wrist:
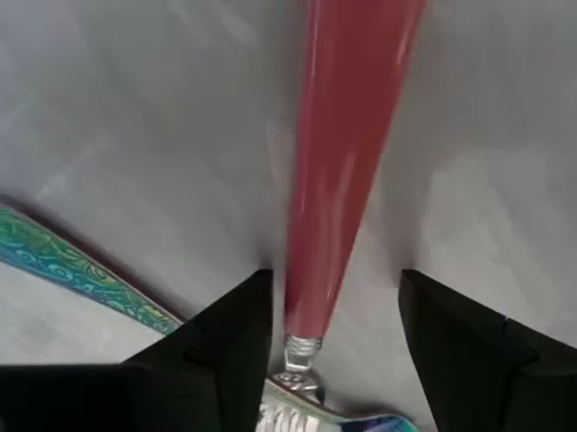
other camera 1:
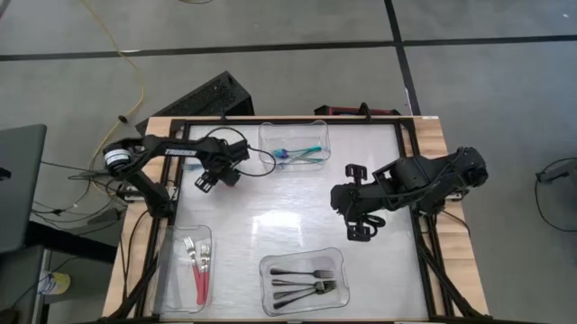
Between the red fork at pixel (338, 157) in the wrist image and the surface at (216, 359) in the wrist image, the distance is 4.9 cm.
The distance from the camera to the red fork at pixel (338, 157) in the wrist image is 8.6 cm.
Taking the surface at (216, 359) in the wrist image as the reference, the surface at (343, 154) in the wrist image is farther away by 2.5 cm.
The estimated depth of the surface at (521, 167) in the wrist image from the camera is 9.2 cm.
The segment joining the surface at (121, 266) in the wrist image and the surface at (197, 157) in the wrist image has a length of 5.3 cm.
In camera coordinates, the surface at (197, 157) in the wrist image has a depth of 10.3 cm.
